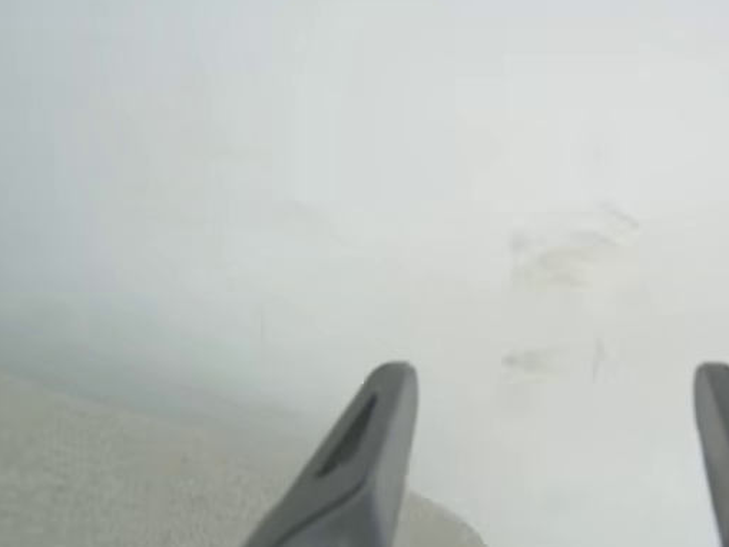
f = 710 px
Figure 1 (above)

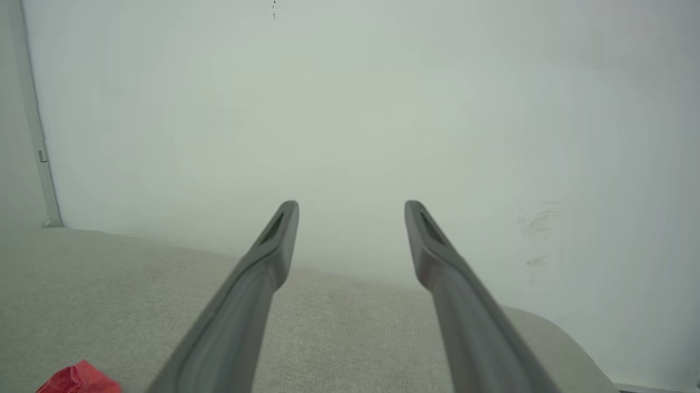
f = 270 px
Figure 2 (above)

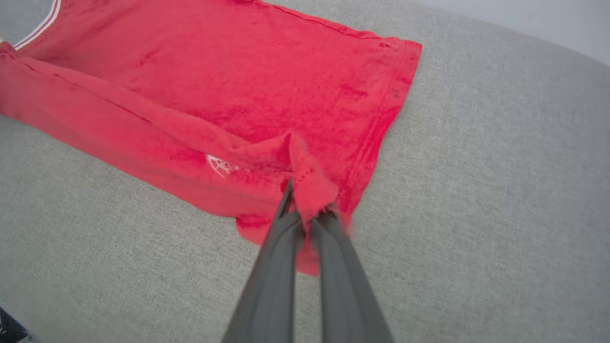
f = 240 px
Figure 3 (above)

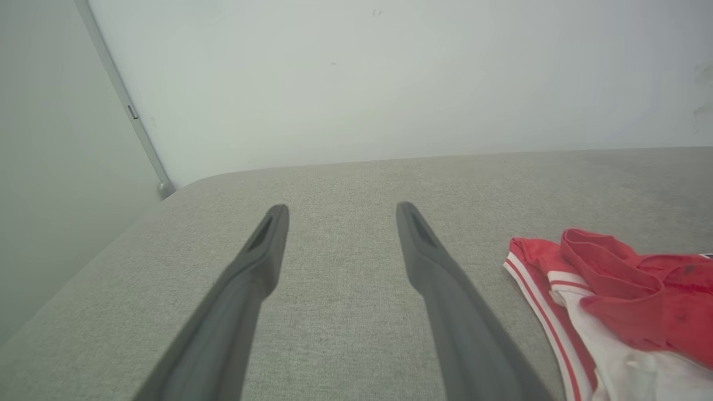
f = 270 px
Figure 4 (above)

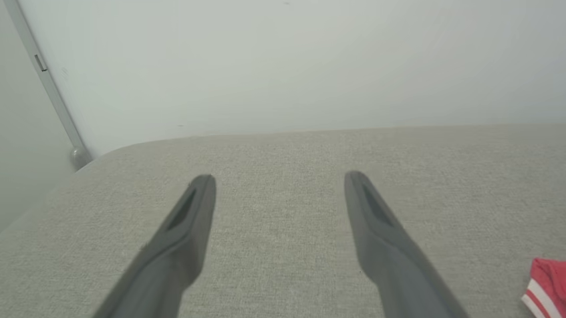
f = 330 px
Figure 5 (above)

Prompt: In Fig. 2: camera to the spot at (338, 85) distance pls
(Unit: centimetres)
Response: 60.7 centimetres

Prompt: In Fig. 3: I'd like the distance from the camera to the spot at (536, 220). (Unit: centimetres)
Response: 17.8 centimetres

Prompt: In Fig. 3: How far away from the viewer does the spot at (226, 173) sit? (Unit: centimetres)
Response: 16.7 centimetres

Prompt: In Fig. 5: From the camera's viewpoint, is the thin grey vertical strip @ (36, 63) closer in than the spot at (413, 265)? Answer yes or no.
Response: no

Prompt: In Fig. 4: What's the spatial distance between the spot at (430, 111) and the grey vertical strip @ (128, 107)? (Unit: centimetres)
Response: 80.4 centimetres

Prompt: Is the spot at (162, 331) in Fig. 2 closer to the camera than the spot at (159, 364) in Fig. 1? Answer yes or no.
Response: yes

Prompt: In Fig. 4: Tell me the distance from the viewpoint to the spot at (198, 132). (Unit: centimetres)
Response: 75.4 centimetres

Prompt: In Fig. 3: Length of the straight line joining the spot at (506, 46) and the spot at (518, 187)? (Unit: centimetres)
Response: 18.7 centimetres

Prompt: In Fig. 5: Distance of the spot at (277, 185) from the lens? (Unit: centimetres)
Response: 35.5 centimetres

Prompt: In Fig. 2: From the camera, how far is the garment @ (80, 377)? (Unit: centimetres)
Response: 22.7 centimetres

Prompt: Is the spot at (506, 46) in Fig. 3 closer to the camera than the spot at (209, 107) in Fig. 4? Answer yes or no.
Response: yes

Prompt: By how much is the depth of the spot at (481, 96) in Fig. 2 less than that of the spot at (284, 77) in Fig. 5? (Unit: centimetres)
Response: 10.2 centimetres

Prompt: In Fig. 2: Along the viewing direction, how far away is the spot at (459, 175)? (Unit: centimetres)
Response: 60.3 centimetres

